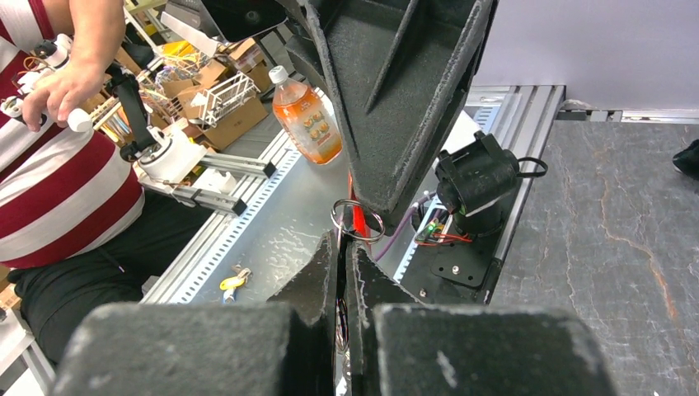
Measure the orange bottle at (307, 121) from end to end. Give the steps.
Actual size ≈ 20.3 cm
Opposite edges: (271, 69), (333, 158)
Size in the image = √((333 - 271)² + (158 - 69)²) = 108 px
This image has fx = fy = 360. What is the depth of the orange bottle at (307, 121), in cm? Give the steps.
Depth = focal length · actual size / size in the image = 360 · 20.3 / 108 = 67.7 cm
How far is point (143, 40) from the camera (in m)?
3.30
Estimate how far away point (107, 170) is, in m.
0.82
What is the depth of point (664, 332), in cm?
35.0
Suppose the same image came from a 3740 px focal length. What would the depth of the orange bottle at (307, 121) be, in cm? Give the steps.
Depth = focal length · actual size / size in the image = 3740 · 20.3 / 108 = 703.0 cm
